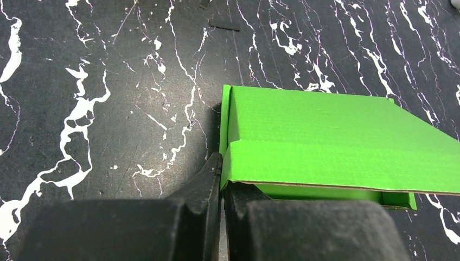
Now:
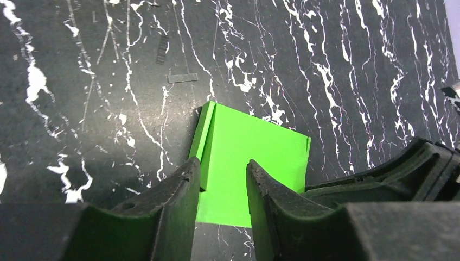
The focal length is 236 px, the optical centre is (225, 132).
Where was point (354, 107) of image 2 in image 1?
[415, 101]
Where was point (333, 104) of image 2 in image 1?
[389, 91]
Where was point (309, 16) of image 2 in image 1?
[354, 7]
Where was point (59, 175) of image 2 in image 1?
[76, 79]
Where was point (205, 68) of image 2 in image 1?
[248, 22]
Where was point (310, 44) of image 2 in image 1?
[357, 30]
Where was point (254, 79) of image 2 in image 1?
[299, 45]
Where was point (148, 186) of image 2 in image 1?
[172, 119]
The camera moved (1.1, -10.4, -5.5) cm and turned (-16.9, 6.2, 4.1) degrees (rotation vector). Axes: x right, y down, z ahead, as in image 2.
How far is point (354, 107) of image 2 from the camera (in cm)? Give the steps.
In image 1: (415, 101)
Lens distortion: small
Corrected for the turn = (415, 101) rotated by (16.9, -6.2, -4.1) degrees = (386, 17)
Shift in y = 17 - 107 = -90 px
Pixels from centre = 17 - 132 = -115 px
Depth = (focal length * move down - pixels from centre * move ahead) / shift = (236 * (-10.4) - (-115) * (-5.5)) / (-90) = (-2454.4 - 632.5) / (-90) = -3086.9 / (-90) = 34.3 cm
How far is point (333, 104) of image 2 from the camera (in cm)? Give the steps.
In image 1: (389, 91)
Lens distortion: small
Corrected for the turn = (389, 91) rotated by (16.9, -6.2, -4.1) degrees = (362, 7)
Shift in y = 7 - 104 = -97 px
Pixels from centre = 7 - 132 = -125 px
Depth = (focal length * move down - pixels from centre * move ahead) / shift = (236 * (-10.4) - (-125) * (-5.5)) / (-97) = (-2454.4 - 687.5) / (-97) = -3141.9 / (-97) = 32.4 cm
